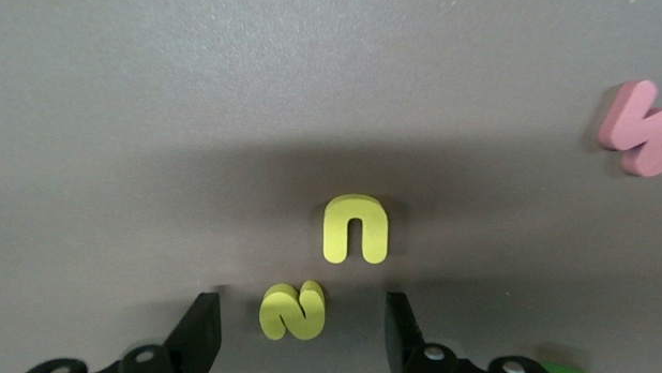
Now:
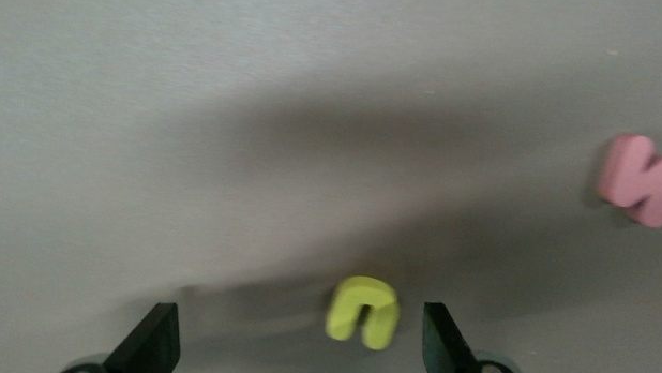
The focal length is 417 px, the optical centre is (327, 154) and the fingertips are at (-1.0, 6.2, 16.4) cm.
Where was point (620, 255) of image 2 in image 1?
[610, 206]
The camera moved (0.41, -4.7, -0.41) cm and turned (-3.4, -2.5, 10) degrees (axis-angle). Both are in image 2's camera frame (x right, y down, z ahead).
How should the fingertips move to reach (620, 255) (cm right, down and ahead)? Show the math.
In image 1: (610, 206)
Lens distortion: small
Corrected for the turn = (610, 206) rotated by (3.4, 2.5, -10) degrees = (639, 130)
Parallax in y = 130 - 255 = -125 px
Pixels from centre = 130 - 154 = -24 px
Depth = (focal length * move down - pixels from centre * move ahead) / parallax = (417 * (-4.7) - (-24) * (-0.41)) / (-125) = (-1959.9 - 9.84) / (-125) = -1969.74 / (-125) = 15.8 cm
Right of the camera ~ 11.3 cm
Down from the camera ~ 3.9 cm
Offset = (right, down, depth) - fingertips = (11.3, 3.9, 15.8) - (-1.0, 6.2, 16.4) = (12.3, -2.3, -0.6) cm
Would closing now pinch that exact spot? no
